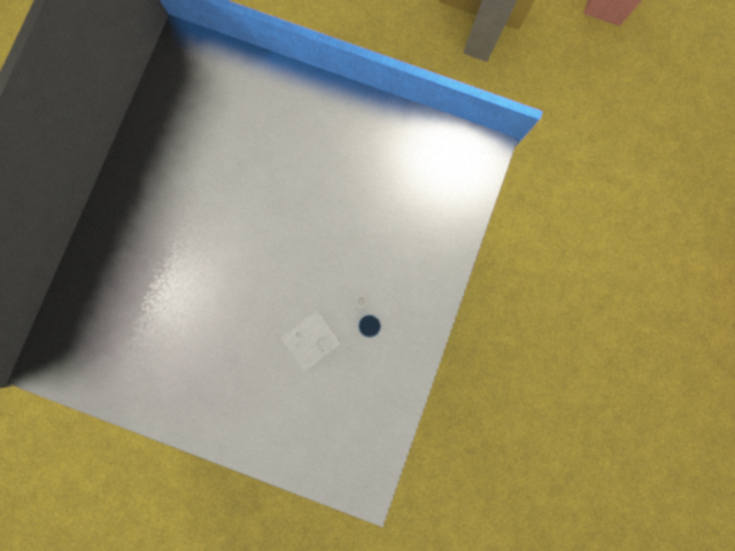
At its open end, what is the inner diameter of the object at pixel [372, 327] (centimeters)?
5.0
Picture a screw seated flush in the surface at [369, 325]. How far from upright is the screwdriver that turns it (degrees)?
1
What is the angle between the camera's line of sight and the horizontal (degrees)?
84
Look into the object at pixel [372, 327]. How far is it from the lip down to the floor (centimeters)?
7.6
